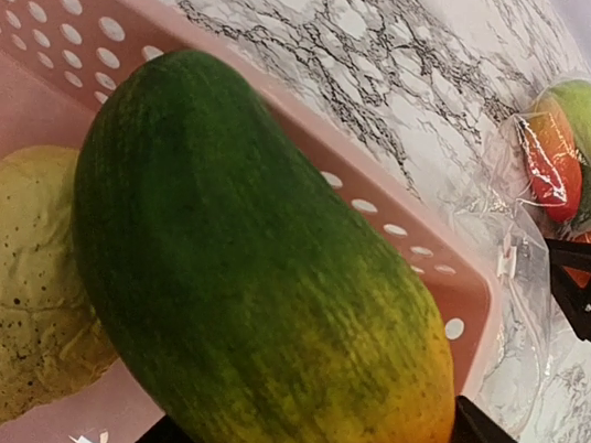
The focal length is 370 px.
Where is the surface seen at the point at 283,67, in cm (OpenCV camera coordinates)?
(-0.7, -8.0, 18.2)

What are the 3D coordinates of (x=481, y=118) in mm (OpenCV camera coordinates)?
(146, -83, 263)

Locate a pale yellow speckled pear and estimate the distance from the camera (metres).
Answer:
(15, 285), 0.064 metres

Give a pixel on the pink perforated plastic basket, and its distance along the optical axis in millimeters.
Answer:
(423, 230), 113 millimeters

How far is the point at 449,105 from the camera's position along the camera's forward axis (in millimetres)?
243

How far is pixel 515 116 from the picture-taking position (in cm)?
28.6

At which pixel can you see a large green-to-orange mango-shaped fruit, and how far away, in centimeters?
[248, 285], 5.9 centimeters

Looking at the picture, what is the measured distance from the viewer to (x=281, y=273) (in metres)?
0.06

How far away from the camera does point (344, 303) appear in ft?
0.20

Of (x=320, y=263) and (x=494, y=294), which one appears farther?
(x=494, y=294)

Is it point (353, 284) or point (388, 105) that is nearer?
point (353, 284)

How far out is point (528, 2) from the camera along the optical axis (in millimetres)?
345

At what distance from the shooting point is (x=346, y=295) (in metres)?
0.06

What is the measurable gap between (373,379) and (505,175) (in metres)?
0.28

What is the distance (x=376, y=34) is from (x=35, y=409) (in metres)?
0.27

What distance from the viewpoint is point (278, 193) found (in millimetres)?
64

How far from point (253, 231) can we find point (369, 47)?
0.19 metres

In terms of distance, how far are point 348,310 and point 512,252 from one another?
26.4 centimetres

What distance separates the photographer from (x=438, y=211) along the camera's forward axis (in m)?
0.23

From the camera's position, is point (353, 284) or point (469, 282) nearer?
point (353, 284)
